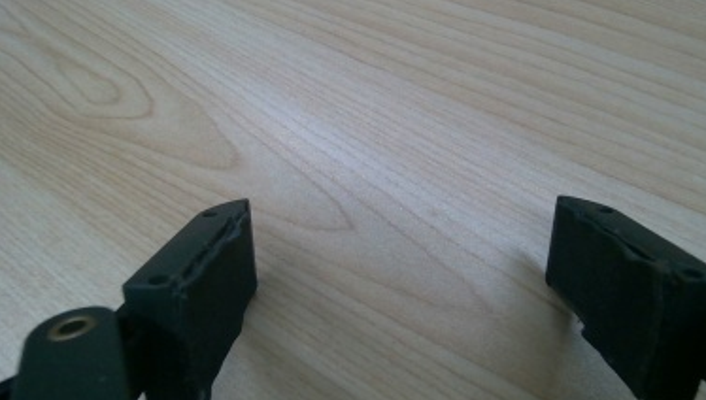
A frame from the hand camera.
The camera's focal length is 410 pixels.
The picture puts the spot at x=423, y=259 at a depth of 0.109 m.
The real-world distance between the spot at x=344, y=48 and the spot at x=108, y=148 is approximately 0.083 m.
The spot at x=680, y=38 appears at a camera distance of 0.144 m.
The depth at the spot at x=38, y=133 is 0.131 m.
